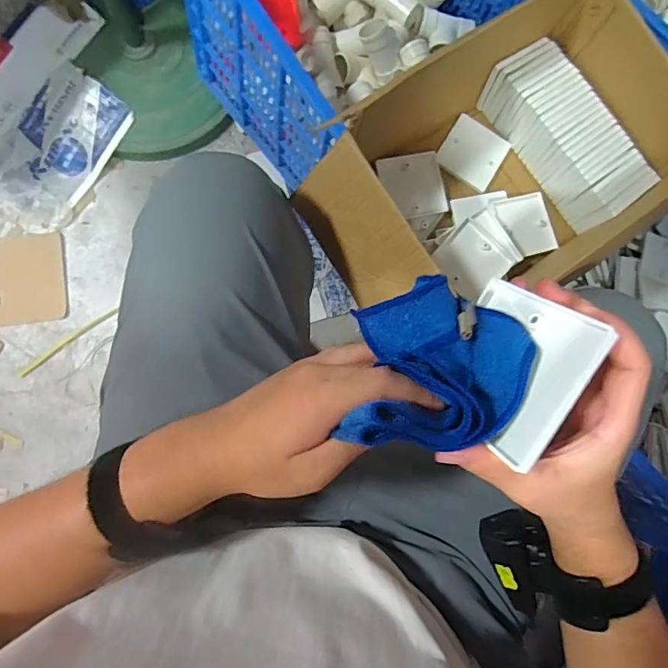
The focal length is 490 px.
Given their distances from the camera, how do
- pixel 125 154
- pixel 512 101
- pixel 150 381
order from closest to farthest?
pixel 150 381
pixel 512 101
pixel 125 154

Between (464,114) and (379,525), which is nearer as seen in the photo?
(379,525)

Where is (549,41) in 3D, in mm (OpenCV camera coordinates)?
(271, -367, 598)

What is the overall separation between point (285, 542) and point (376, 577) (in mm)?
70

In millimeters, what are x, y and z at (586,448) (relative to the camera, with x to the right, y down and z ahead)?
(138, 62, 258)

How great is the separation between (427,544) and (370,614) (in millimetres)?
88

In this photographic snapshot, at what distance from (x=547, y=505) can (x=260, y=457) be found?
16.4 centimetres

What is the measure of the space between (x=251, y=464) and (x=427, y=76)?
0.462m

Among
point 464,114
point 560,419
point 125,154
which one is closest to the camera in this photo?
point 560,419

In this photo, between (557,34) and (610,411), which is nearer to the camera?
(610,411)

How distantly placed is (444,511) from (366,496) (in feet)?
0.217

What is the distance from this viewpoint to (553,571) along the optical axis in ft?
1.040

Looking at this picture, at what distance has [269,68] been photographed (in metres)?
0.771

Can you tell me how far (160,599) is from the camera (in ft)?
0.987

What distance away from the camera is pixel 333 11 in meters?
0.919

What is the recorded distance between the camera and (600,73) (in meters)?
0.584

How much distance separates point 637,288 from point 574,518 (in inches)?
24.96

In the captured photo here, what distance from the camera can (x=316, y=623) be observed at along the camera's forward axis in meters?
0.308

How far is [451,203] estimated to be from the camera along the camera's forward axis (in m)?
0.657

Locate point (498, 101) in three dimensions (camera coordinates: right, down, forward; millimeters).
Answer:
(219, -308, 635)

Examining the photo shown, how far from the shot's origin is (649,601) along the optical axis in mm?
292

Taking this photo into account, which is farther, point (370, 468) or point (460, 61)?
point (460, 61)

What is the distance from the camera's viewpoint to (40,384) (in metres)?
1.025
